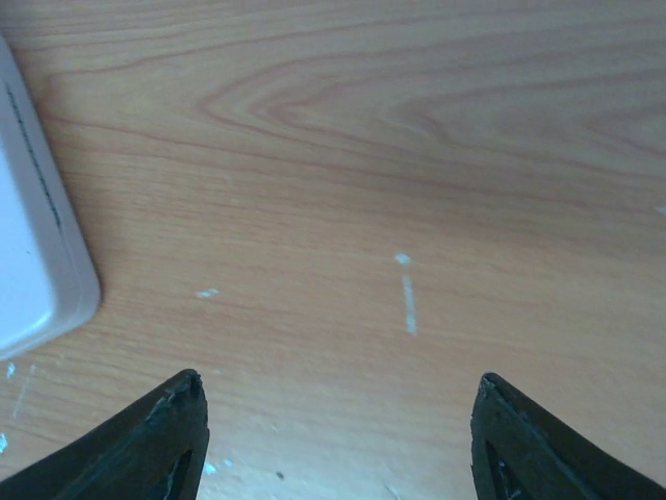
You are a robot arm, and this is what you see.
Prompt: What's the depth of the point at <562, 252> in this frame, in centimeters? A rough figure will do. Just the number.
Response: 16

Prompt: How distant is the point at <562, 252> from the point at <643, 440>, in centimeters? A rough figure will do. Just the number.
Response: 8

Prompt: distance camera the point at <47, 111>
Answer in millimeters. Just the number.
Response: 206

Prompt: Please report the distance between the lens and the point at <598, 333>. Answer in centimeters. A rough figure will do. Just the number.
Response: 16

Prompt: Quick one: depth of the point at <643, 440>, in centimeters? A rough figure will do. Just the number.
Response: 15

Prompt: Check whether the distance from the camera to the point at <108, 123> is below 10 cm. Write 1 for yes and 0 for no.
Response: 0

